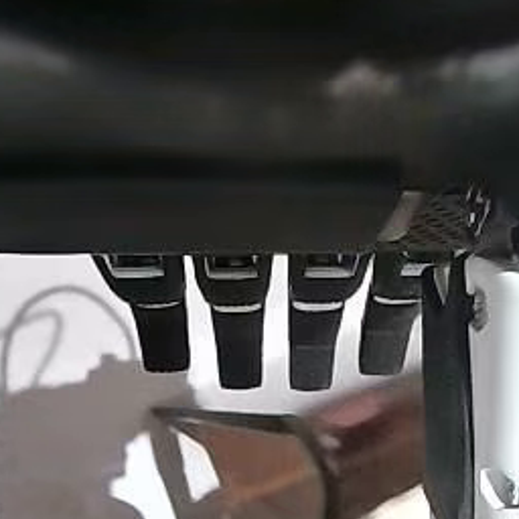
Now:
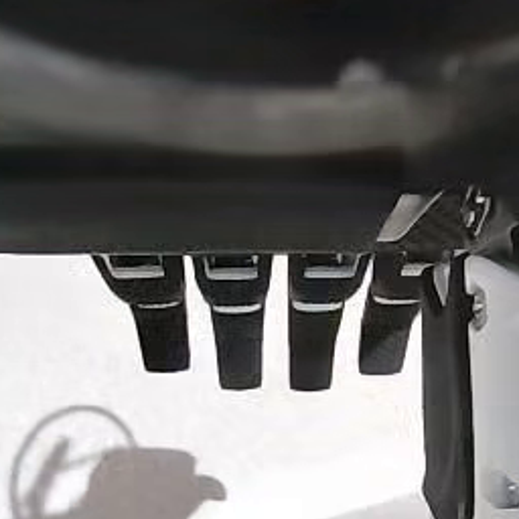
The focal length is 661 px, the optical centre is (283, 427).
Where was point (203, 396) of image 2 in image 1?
hidden
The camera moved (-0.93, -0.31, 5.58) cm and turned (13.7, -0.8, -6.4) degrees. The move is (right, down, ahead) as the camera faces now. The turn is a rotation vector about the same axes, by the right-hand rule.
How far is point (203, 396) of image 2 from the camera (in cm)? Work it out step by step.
Match in image 1: hidden, so can't triangulate
Depth by eye: about 53.8 cm
